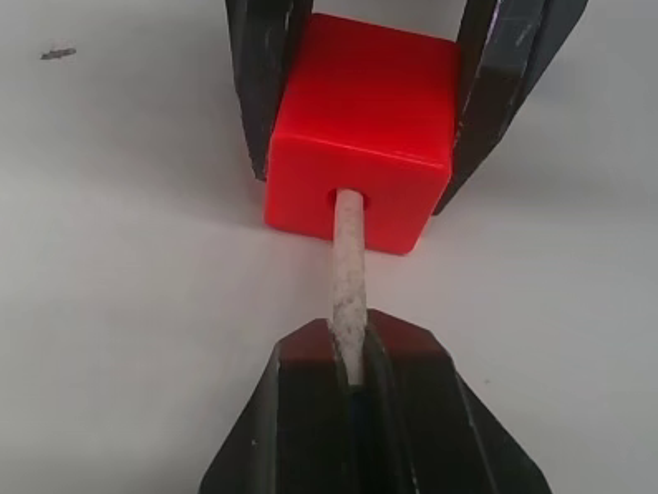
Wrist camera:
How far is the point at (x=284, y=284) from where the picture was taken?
11.6 centimetres
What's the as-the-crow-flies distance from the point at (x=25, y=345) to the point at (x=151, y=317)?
2.1 centimetres
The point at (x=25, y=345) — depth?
10.4 centimetres
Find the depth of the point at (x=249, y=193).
12.5 centimetres
